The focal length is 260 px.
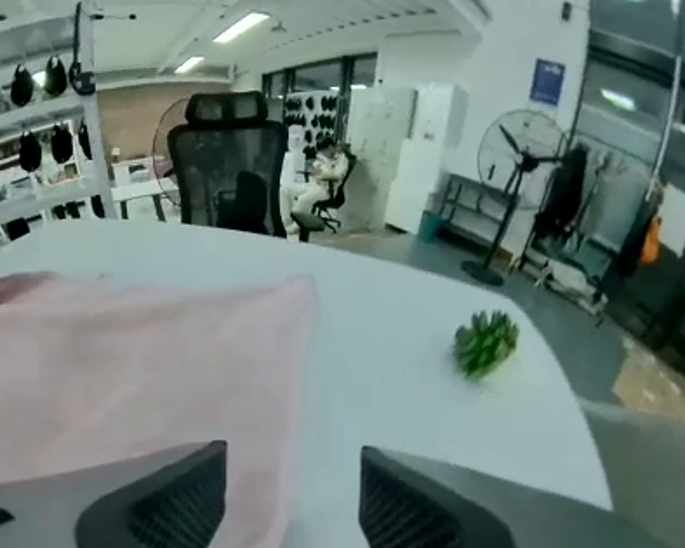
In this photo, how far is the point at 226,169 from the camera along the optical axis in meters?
1.043

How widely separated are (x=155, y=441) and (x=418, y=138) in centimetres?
323.2

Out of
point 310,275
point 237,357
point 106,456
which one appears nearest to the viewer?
point 106,456

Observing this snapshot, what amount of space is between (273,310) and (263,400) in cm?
11.7

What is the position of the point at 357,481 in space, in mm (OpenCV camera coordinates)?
(14, 128, 135)

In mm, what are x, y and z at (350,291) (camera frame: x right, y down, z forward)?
(10, 22, 336)

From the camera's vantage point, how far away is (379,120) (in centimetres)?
296.0

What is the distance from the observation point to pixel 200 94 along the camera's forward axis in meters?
0.934

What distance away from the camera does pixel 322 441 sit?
0.156 m

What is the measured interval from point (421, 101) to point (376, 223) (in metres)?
1.460

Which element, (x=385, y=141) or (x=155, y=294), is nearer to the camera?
(x=155, y=294)

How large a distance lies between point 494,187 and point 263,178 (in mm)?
2434

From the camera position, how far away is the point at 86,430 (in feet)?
0.368

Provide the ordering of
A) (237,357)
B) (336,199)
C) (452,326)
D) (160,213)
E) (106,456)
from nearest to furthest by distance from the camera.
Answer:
(106,456)
(237,357)
(452,326)
(160,213)
(336,199)

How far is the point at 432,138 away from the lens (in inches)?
105.70

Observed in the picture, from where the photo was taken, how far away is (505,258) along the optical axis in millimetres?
2659

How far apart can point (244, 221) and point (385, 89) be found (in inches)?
105.96

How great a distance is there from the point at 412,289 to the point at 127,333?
353mm

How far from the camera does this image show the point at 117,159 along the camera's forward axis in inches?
161.73

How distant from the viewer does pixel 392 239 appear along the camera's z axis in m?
2.772

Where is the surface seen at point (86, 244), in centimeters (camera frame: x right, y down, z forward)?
(-50.5, -8.5, 38.2)

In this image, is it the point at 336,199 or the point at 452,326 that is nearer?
the point at 452,326
